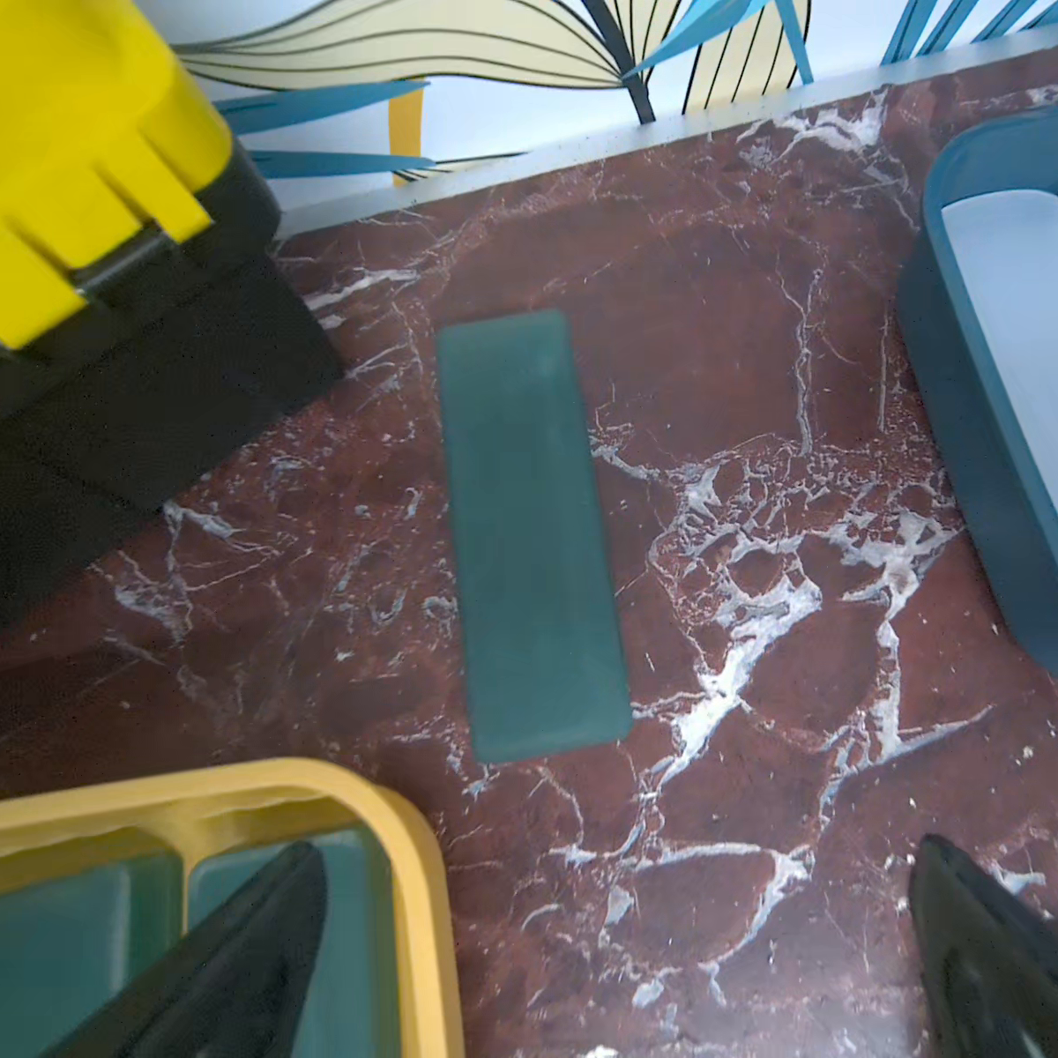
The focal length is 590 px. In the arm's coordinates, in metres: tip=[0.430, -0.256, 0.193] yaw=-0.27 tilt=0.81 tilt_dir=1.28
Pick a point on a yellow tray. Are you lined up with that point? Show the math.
Yellow tray: at (45, 819)
Where the gripper would land, going straight down: (606, 788)
Error right in the image ~ -0.185 m
Error up in the image ~ -0.004 m
Image right, in the arm's axes = (cos(yaw), sin(yaw)) = (cos(-0.27), sin(-0.27)) = (0.964, -0.267)
Image up, in the arm's axes = (-sin(yaw), cos(yaw)) = (0.267, 0.964)
Move = error right * image right + error up * image up = -0.185 * (0.964, -0.267) + (-0.004) * (0.267, 0.964) = (-0.179, 0.046) m
Target = tip + move = (0.430, -0.256) + (-0.179, 0.046) = (0.251, -0.210) m
Length of the move = sqrt((-0.179)**2 + 0.046**2) = 0.185 m
Lined up (within 0.02 m)? 0.185 >= 0.02, so no
